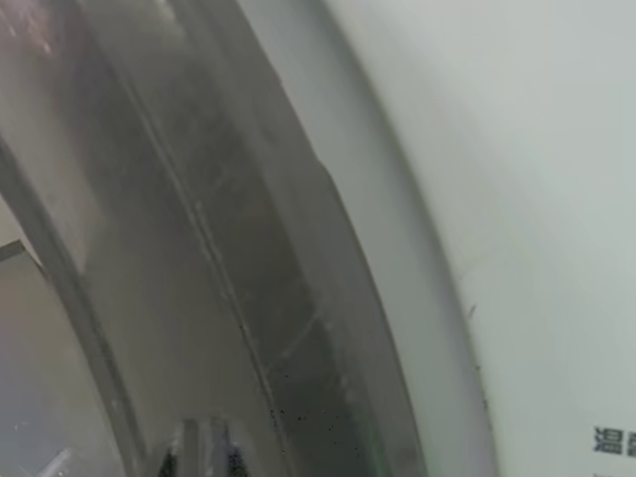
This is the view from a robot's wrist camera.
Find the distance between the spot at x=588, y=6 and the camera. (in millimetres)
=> Looking through the camera, the spot at x=588, y=6 is about 102 millimetres away.
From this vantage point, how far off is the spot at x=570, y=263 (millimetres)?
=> The depth of the spot at x=570, y=263 is 109 millimetres.
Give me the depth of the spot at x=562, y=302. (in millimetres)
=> The distance from the camera to the spot at x=562, y=302 comes out to 111 millimetres.
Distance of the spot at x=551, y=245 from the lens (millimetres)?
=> Looking through the camera, the spot at x=551, y=245 is about 110 millimetres away.
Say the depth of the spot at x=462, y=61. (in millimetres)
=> Seen from the camera, the spot at x=462, y=61 lies at a depth of 111 millimetres.
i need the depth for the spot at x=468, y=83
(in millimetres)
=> Measured from the camera, the spot at x=468, y=83 is 111 millimetres away.
